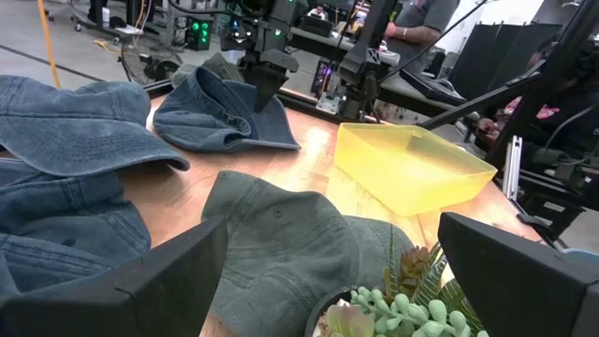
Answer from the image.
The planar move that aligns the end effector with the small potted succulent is 4.5 cm right and 5.7 cm down.
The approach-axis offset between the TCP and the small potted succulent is 1.8 cm.
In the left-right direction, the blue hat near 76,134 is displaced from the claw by 19.7 cm left.
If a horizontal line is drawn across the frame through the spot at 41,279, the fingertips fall above it.
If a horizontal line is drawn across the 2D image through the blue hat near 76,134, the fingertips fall below it.
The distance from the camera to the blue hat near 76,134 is 24.8 cm.
